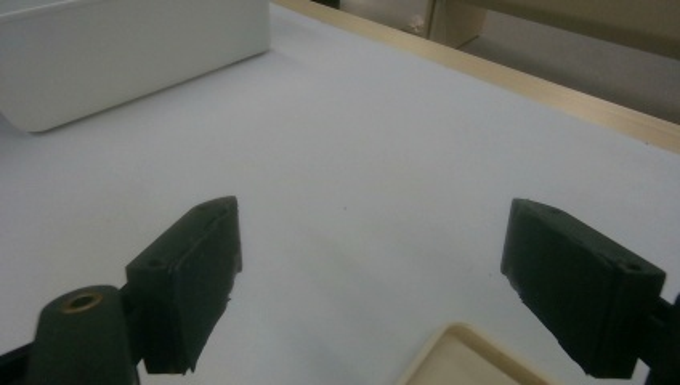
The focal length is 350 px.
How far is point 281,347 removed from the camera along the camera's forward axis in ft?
0.589

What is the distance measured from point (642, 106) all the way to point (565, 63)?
0.466 metres

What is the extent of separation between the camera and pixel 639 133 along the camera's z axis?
343mm

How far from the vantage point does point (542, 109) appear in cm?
33.6

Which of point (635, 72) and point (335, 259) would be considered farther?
point (635, 72)

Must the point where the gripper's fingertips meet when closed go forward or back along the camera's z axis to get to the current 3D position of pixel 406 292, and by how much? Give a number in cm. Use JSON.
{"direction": "forward", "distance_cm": 8.8}

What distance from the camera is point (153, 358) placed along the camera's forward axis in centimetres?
6.7

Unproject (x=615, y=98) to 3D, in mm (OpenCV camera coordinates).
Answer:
(1296, -441, 1627)

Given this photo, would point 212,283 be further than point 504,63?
No

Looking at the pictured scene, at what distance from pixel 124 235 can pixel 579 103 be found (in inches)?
17.86

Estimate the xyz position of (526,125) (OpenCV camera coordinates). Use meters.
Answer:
(0.171, -0.061, 0.316)

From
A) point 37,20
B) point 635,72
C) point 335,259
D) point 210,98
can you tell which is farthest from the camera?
point 635,72

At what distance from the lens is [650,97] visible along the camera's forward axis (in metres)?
1.634

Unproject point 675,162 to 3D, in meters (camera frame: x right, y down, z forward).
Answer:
(0.272, -0.024, 0.280)

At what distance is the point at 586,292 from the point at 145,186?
10.78 inches

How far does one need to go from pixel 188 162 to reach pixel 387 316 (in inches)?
7.68

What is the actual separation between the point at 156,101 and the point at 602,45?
2543 mm

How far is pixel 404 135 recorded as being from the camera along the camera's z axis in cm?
30.5

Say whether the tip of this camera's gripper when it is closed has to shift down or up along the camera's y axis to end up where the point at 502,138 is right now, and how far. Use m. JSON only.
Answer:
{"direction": "up", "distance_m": 0.053}

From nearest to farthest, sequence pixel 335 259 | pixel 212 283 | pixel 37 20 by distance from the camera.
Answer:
1. pixel 212 283
2. pixel 335 259
3. pixel 37 20

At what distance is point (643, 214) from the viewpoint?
0.792 feet

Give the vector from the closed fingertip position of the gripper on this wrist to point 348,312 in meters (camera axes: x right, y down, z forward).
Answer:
(-0.004, 0.060, 0.080)

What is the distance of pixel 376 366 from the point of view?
17.2cm

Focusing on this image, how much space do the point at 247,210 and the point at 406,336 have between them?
133 mm

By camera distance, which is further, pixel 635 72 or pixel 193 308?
pixel 635 72

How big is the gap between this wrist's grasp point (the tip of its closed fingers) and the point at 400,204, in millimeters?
141

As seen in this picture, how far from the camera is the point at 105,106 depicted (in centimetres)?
32.1
